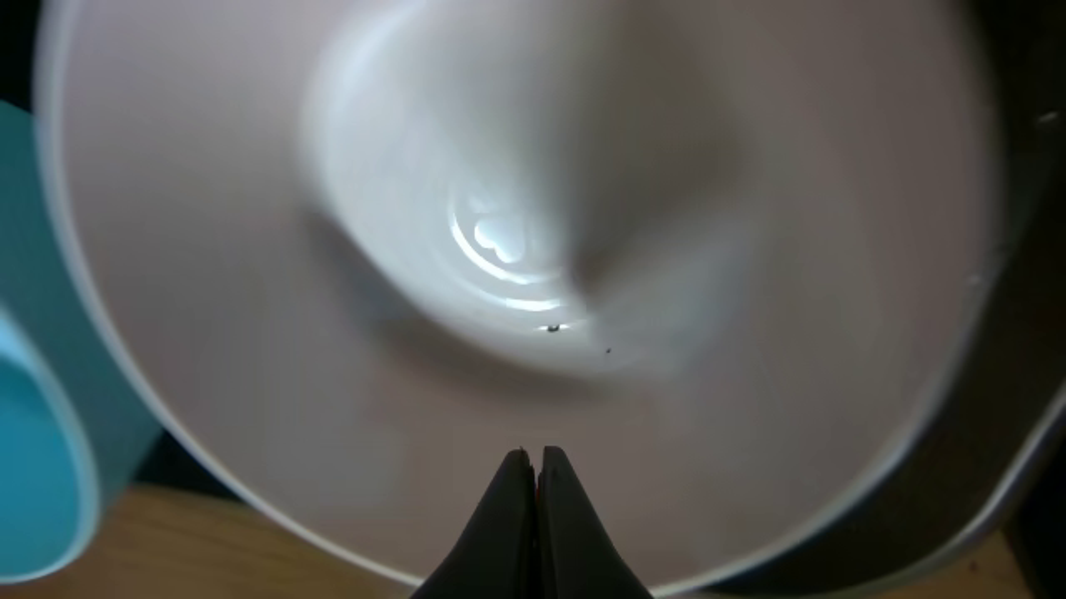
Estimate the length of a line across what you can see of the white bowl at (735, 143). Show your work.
True size ≈ 15.8 cm
Edges: (85, 297), (978, 297)
Size in the image = 978 - 85 = 893 px
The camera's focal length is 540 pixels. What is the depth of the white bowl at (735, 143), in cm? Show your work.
Distance = focal length · true size / size in the image = 540 · 15.8 / 893 = 9.6 cm
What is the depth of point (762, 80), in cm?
9.5
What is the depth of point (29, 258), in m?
0.092
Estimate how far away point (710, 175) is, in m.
0.103
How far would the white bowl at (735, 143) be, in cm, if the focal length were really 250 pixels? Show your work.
Distance = focal length · true size / size in the image = 250 · 15.8 / 893 = 4.4 cm
